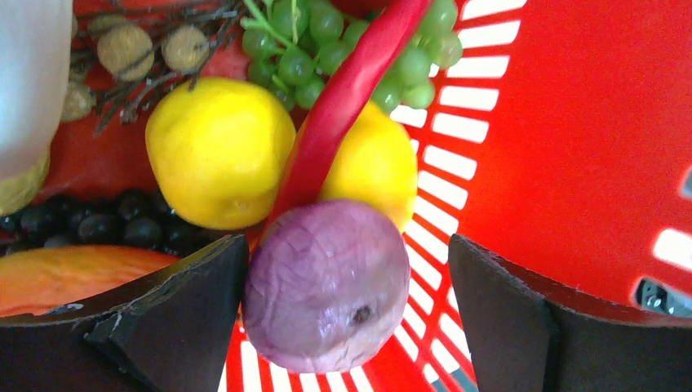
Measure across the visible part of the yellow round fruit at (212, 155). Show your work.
Actual size ≈ 7.3 cm
Edge pixels: (191, 221), (237, 80)
Size in pixels = √((237 - 191)² + (221 - 80)²) = 148 px
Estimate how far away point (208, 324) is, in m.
0.108
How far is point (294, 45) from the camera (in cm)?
19.8
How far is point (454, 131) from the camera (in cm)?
18.4
